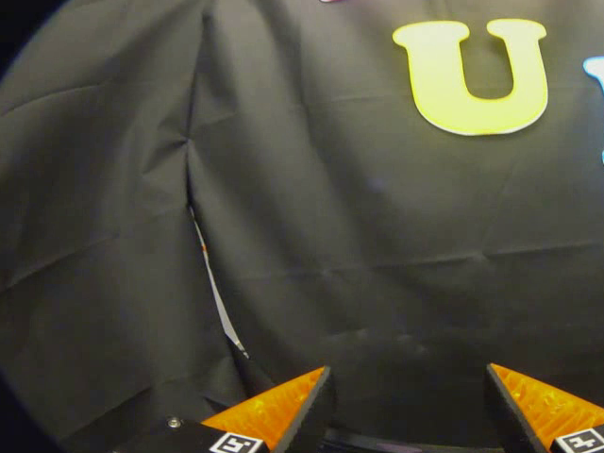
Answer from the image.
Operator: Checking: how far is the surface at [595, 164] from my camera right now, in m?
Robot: It's 0.390 meters away.
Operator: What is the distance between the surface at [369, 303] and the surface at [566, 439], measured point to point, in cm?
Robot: Around 59.5 centimeters.
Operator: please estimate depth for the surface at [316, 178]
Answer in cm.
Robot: About 61.9 centimeters from the camera.
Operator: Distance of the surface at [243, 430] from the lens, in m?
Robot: Around 0.086 meters.
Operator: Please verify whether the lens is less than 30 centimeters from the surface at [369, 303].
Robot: no
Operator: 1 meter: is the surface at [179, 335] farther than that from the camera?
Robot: no
